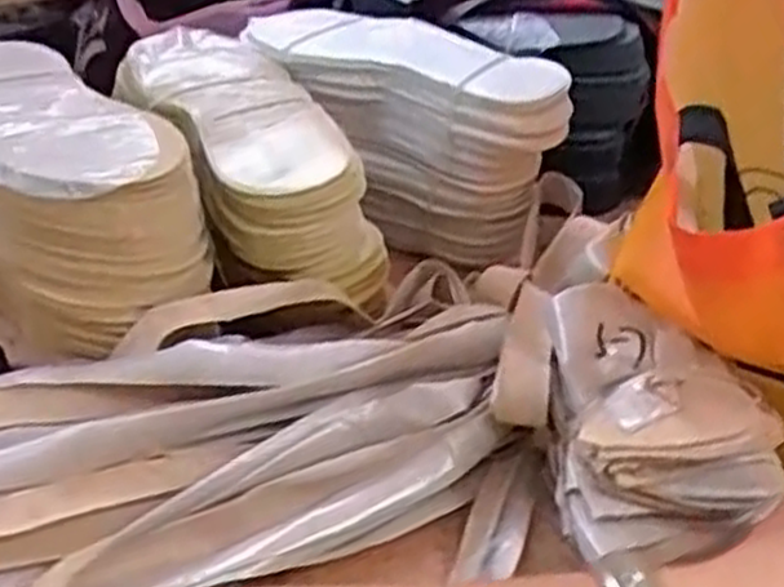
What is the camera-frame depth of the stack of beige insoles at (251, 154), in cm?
63.0
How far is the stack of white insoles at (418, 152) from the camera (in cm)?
72.7
